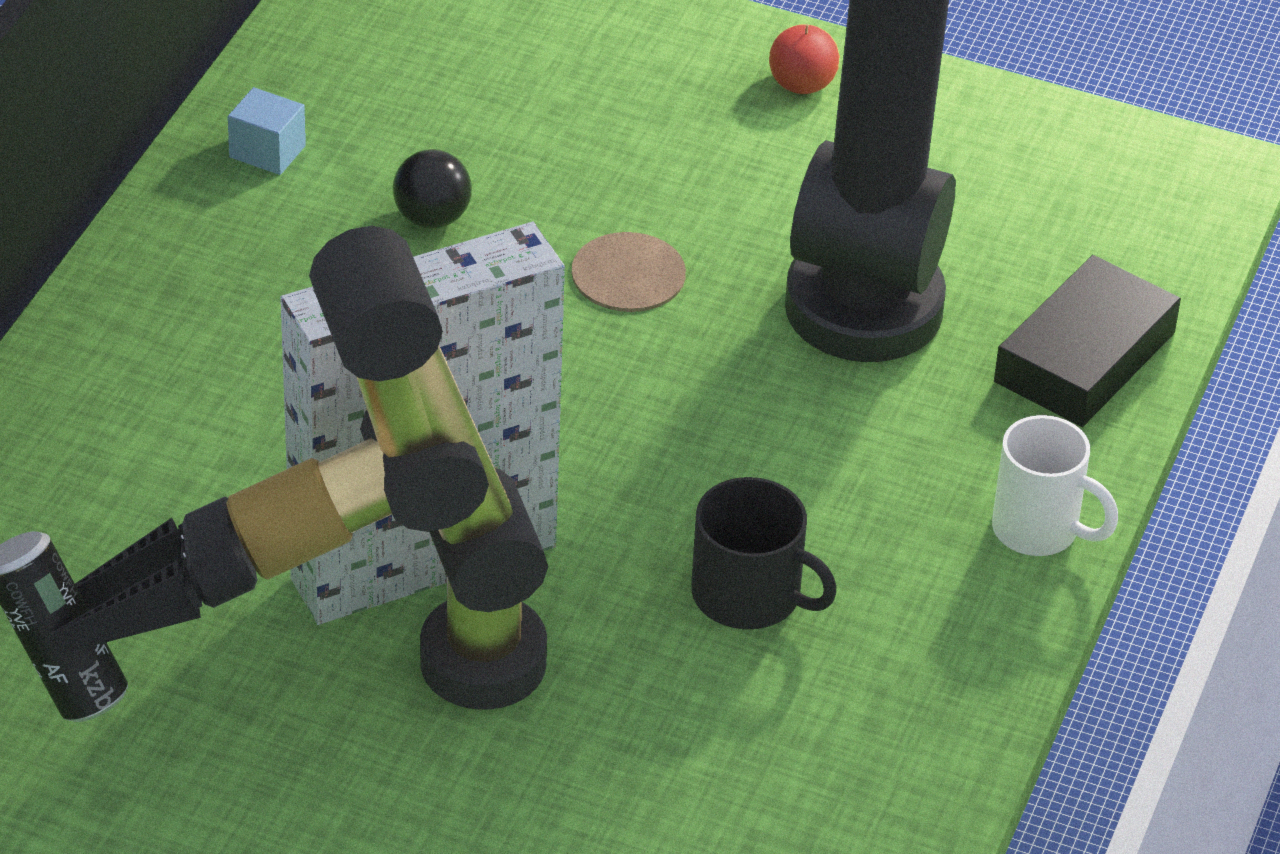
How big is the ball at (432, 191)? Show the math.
Actual size ~ 6.6 cm
Edges: (432, 149), (432, 228)
Apparent size = 228 - 149 = 79 px
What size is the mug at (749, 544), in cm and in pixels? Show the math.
Actual size ~ 11.5 cm
Edges: (730, 479), (774, 623)
Apparent size = sqrt((774 - 730)**2 + (623 - 479)**2) = 151 px
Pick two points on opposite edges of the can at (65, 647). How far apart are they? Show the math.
Actual size ~ 14.0 cm
Edges: (8, 540), (101, 713)
Apparent size = sqrt((101 - 8)**2 + (713 - 540)**2) = 196 px
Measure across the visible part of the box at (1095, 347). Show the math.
Actual size ~ 9.5 cm
Edges: (1046, 300), (1128, 380)
Apparent size = sqrt((1128 - 1046)**2 + (380 - 300)**2) = 115 px
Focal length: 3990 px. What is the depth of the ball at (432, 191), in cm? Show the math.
Depth = focal length * actual size / apparent size = 3990 * 6.6 / 79 = 333.3 cm
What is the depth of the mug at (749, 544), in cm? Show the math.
Depth = focal length * actual size / apparent size = 3990 * 11.5 / 151 = 303.9 cm
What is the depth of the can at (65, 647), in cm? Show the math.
Depth = focal length * actual size / apparent size = 3990 * 14.0 / 196 = 285.0 cm
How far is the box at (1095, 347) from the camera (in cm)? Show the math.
Depth = focal length * actual size / apparent size = 3990 * 9.5 / 115 = 329.6 cm
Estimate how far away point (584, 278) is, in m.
3.328
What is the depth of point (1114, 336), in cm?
324.6
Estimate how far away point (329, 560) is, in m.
2.997
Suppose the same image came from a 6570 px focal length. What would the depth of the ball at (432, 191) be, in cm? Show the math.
Depth = focal length * actual size / apparent size = 6570 * 6.6 / 79 = 548.9 cm
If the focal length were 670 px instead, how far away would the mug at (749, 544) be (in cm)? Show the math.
Depth = focal length * actual size / apparent size = 670 * 11.5 / 151 = 51.0 cm
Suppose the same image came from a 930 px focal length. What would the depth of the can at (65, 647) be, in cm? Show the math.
Depth = focal length * actual size / apparent size = 930 * 14.0 / 196 = 66.4 cm
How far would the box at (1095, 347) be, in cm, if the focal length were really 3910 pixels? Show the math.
Depth = focal length * actual size / apparent size = 3910 * 9.5 / 115 = 323.0 cm
